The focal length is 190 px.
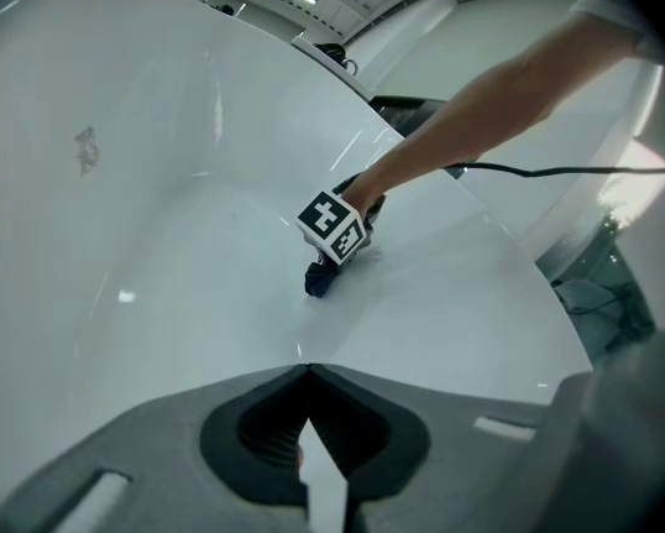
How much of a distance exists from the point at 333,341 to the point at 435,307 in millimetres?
191

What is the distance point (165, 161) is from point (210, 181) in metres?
0.168

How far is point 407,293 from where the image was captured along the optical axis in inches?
12.06

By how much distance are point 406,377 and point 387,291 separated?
5.83 inches

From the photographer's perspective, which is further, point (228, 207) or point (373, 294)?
point (228, 207)

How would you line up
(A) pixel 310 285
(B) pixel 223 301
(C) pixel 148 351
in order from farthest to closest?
(A) pixel 310 285 → (B) pixel 223 301 → (C) pixel 148 351

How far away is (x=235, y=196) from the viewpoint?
55.4 cm

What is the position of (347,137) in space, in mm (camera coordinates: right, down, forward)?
(65, -464, 607)

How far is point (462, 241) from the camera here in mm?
277

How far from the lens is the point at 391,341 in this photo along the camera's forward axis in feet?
0.926

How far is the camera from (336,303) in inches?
15.15

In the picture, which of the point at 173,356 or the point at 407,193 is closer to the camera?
the point at 173,356

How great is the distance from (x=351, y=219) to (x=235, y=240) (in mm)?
344

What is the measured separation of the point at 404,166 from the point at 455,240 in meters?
0.146

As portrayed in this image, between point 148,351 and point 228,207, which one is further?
point 228,207

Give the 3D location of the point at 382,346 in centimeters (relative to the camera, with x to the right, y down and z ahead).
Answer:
(8.3, 12.9, 28.6)

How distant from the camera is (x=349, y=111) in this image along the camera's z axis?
0.607 metres

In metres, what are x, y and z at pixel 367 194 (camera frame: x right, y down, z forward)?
(0.055, -0.110, 0.280)

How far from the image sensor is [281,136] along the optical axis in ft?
1.931

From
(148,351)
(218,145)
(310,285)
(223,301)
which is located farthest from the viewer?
(218,145)

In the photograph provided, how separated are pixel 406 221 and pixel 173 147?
24.74 inches

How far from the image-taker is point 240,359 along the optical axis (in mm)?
282

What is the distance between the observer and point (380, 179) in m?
0.265
